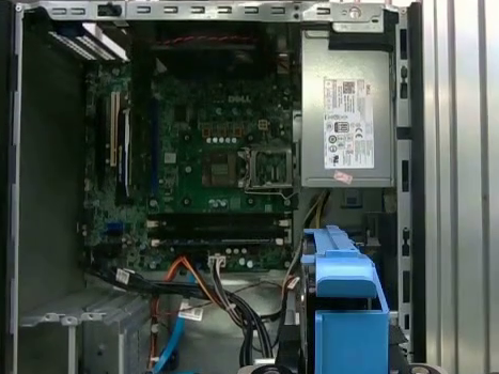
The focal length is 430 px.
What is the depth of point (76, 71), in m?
0.476
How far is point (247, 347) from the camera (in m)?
0.419
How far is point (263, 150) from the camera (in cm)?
49.2
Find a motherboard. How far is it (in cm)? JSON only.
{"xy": [190, 166], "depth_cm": 49.5}
